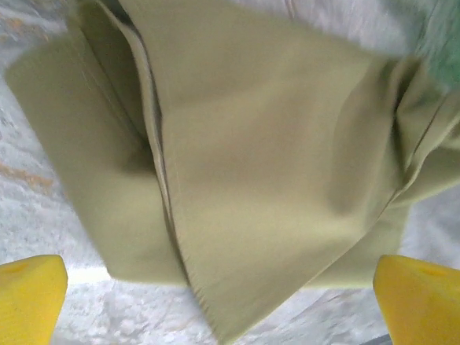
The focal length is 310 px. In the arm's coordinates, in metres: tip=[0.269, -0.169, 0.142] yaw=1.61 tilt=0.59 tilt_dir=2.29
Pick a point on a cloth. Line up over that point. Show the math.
Cloth: at (244, 156)
Where the gripper would land: (134, 197)
Error right in the picture ≈ 0.075 m
Error up in the picture ≈ 0.024 m
Picture right, in the arm's axes = (cos(yaw), sin(yaw)) = (cos(1.61), sin(1.61)) = (-0.039, 0.999)
Picture up, in the arm's axes = (-sin(yaw), cos(yaw)) = (-0.999, -0.039)
Move = error right × picture right + error up × picture up = 0.075 × (-0.039, 0.999) + 0.024 × (-0.999, -0.039) = (-0.027, 0.074) m
Goal = tip + move = (0.269, -0.169) + (-0.027, 0.074) = (0.242, -0.095) m
Distance to move = √((-0.027)² + 0.074²) = 0.079 m
Lined up to begin with (within 0.02 m)? 0.079 ≥ 0.02, so no
